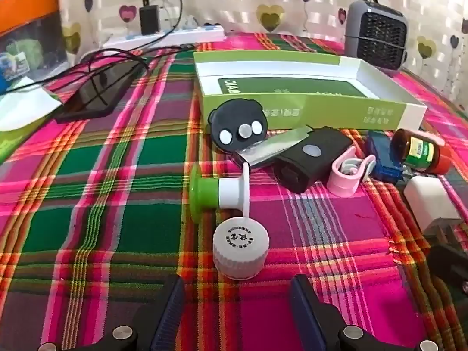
Question: What camera-frame translation would place the grey cap at 241,249 exactly where the green-and-white spool at 220,191 is (left/right, up/down, forward/back)? Report lengths in cm.
Answer: 1.0 centimetres to the left, then 2.8 centimetres up, then 2.0 centimetres forward

Question: Does the grey cap at 241,249 measure under 5.5 centimetres across?
Answer: yep

